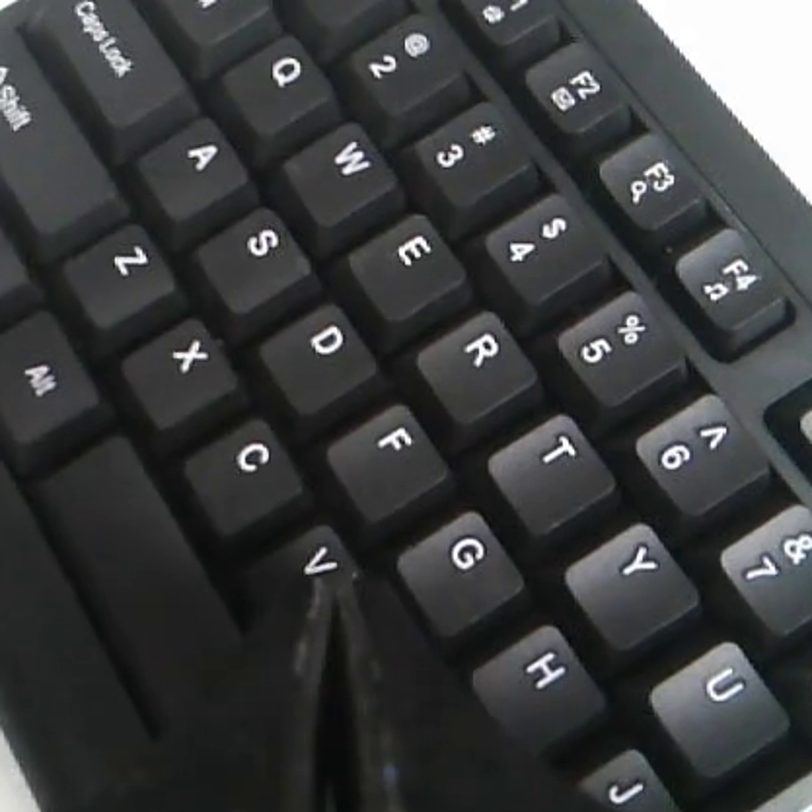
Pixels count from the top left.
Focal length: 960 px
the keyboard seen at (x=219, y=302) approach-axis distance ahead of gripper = 4.6 centimetres
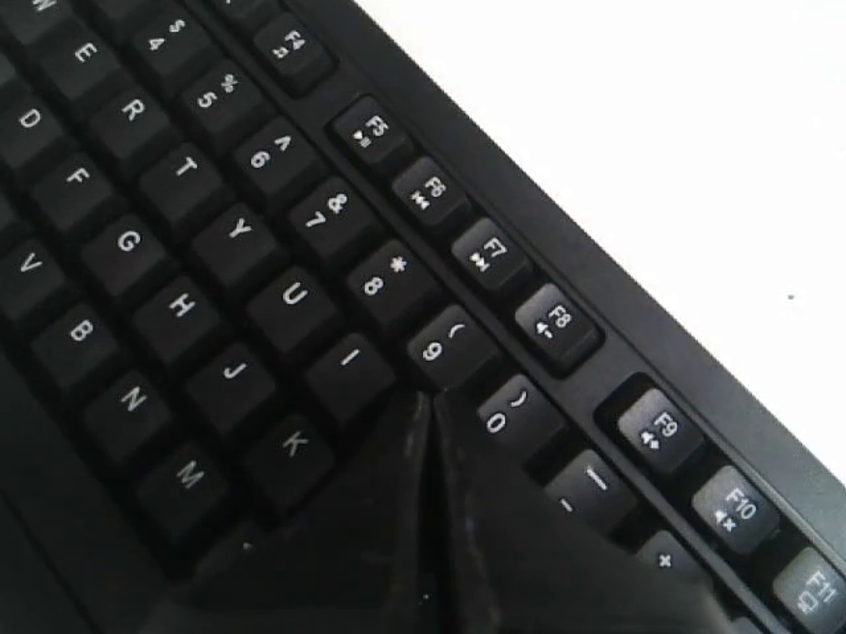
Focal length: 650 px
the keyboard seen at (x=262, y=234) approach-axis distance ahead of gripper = 3.4 centimetres
